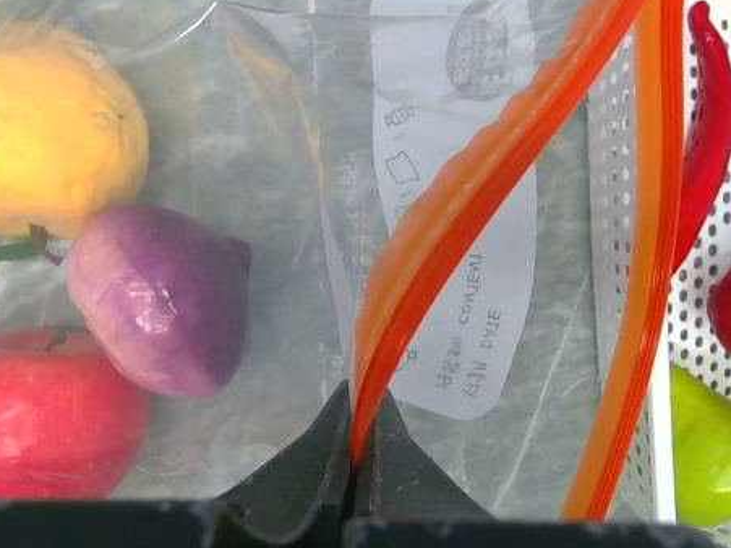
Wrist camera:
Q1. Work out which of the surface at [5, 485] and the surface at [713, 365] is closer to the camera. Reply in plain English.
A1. The surface at [5, 485] is closer.

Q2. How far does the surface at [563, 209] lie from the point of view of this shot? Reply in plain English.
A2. Approximately 347 millimetres.

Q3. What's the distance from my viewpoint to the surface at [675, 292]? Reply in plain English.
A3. The surface at [675, 292] sits about 362 millimetres away.

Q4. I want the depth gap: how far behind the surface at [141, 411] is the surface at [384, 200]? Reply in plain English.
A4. By about 69 millimetres.

